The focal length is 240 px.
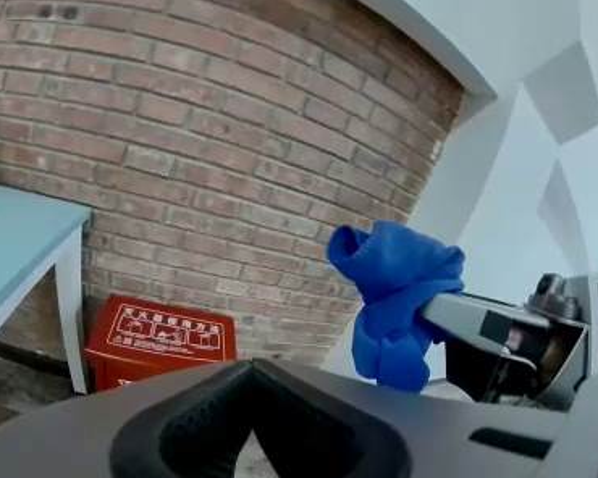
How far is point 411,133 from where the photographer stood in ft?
2.26

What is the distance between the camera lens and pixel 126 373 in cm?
43.6

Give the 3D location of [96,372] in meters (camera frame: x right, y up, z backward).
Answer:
(-0.469, -0.324, -0.410)

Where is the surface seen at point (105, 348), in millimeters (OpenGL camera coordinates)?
(-417, -246, -406)

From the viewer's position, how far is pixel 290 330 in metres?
0.86

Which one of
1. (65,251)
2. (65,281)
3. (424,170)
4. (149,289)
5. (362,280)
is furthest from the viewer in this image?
(424,170)

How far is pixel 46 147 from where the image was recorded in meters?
0.37

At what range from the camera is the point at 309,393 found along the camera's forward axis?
0.241ft

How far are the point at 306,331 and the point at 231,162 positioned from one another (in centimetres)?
66.7

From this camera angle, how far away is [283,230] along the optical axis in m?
0.68

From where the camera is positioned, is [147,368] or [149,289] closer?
[147,368]

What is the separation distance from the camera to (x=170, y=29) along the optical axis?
15.02 inches

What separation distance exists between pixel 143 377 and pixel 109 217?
407 millimetres

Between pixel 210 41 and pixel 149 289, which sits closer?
pixel 210 41

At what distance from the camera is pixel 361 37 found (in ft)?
1.72

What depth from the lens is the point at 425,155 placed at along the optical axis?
0.74 metres

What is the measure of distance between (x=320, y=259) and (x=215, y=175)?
405 millimetres

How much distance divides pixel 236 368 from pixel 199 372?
1.5 centimetres

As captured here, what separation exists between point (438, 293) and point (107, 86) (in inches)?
26.21

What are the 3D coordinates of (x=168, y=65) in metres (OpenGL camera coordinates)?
(-0.264, 0.382, -0.414)

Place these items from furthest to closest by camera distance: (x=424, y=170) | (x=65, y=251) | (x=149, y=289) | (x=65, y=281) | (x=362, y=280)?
(x=424, y=170)
(x=149, y=289)
(x=65, y=281)
(x=65, y=251)
(x=362, y=280)

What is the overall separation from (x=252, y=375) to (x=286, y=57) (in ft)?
2.04

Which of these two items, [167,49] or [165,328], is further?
[165,328]
